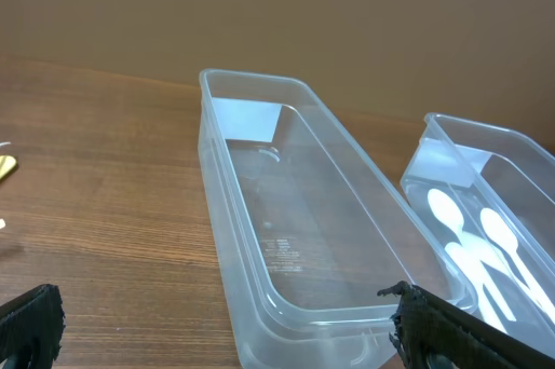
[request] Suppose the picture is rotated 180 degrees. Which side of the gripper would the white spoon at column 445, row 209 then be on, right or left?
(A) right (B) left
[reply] B
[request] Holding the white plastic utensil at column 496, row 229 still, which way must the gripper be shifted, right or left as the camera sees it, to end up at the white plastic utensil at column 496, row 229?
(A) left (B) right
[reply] B
